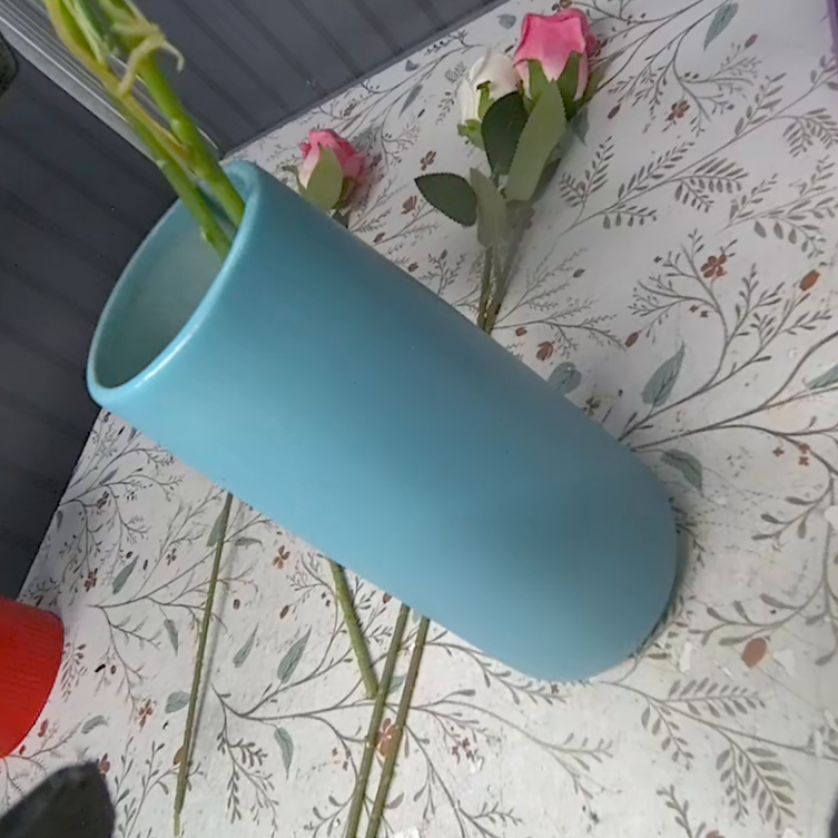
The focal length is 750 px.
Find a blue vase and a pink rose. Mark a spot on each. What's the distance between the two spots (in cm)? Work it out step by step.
Blue vase: pixel (288, 365), depth ≈ 18.1 cm
Pink rose: pixel (555, 36), depth ≈ 47.0 cm
Gap in the image plane ≈ 22.3 cm
Depth gap = 47.0 − 18.1 = 28.9 cm
Distance = √(gap in the image plane² + depth gap²) = √(22.3² + 28.9²) = 36.5 cm
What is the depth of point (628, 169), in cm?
43.3
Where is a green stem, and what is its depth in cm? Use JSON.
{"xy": [177, 820], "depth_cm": 41.7}
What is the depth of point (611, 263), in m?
0.408
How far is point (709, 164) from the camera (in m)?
0.396
